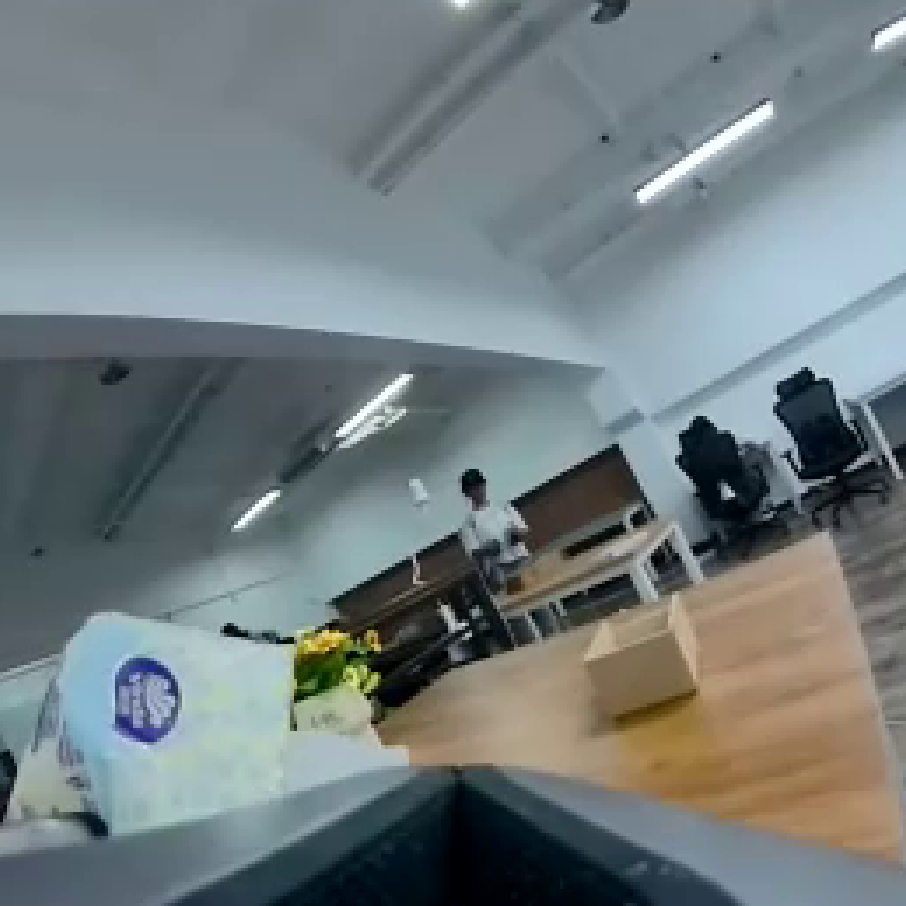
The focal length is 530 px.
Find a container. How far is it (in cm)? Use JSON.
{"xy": [641, 662], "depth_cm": 59.4}
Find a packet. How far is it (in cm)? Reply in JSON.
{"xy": [173, 722], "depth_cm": 13.5}
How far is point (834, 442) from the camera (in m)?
3.679
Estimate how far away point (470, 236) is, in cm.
406.7
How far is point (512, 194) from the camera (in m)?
3.999
